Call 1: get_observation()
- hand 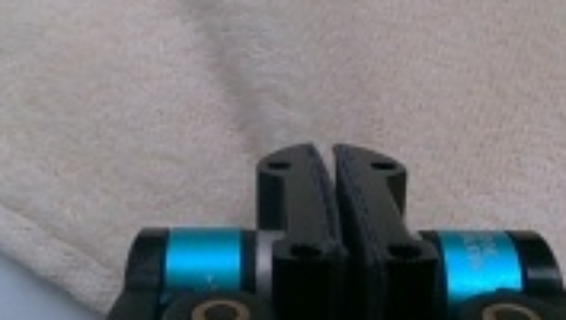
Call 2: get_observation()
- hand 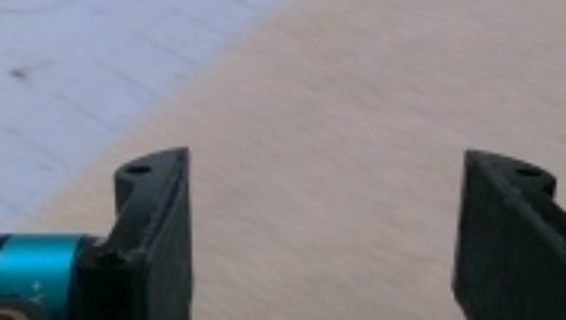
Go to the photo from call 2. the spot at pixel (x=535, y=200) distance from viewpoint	0.089 meters.
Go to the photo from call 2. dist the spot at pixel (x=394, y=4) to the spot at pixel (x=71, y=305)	0.218 meters.
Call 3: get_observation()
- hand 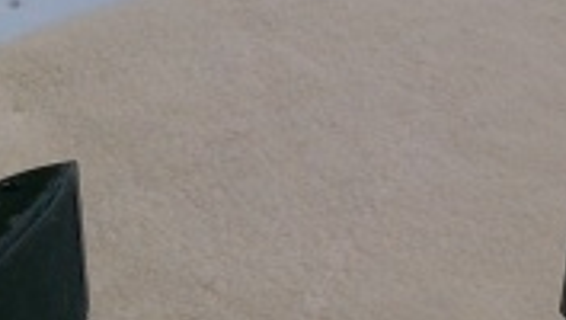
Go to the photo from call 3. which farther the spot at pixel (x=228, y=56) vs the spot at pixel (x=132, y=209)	The spot at pixel (x=228, y=56).
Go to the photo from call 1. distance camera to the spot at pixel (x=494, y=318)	0.073 meters.
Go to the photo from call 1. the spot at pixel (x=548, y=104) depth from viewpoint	0.139 meters.
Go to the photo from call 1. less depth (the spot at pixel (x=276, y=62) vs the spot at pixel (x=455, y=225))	The spot at pixel (x=455, y=225).
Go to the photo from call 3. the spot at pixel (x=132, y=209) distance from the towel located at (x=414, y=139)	0.087 meters.
